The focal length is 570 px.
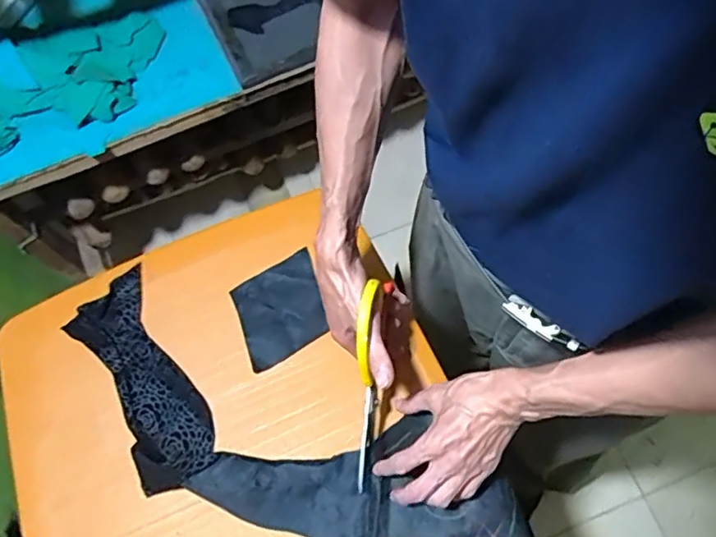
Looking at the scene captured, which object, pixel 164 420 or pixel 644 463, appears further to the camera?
pixel 644 463

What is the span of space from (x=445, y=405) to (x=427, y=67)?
32.5 cm

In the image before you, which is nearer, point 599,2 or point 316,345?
point 599,2

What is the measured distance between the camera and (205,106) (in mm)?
997

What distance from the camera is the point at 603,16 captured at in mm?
220

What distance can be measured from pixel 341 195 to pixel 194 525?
0.388 metres

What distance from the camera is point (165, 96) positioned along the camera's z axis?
99.5 cm

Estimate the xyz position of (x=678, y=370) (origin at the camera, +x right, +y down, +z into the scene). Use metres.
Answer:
(0.219, 0.070, 0.393)

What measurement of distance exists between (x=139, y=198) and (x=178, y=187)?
11.0 cm

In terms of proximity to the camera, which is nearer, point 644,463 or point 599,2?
point 599,2

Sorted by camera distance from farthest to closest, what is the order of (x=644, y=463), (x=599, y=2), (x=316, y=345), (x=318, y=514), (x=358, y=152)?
1. (x=644, y=463)
2. (x=316, y=345)
3. (x=318, y=514)
4. (x=358, y=152)
5. (x=599, y=2)

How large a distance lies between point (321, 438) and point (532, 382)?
246 millimetres

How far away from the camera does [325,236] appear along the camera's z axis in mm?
545

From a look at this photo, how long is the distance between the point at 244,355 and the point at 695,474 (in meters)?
1.136

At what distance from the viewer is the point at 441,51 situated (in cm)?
34.3

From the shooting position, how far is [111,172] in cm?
110.3

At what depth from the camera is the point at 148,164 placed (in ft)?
3.598

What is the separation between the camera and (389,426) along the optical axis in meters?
0.629

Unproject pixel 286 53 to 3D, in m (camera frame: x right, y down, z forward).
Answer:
(-0.126, -0.380, 1.017)

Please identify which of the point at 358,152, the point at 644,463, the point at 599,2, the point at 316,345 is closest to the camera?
the point at 599,2

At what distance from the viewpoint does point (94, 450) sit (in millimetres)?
657

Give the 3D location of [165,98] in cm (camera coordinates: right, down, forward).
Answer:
(-33.3, -29.3, 99.3)

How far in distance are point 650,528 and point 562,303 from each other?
1.114 meters
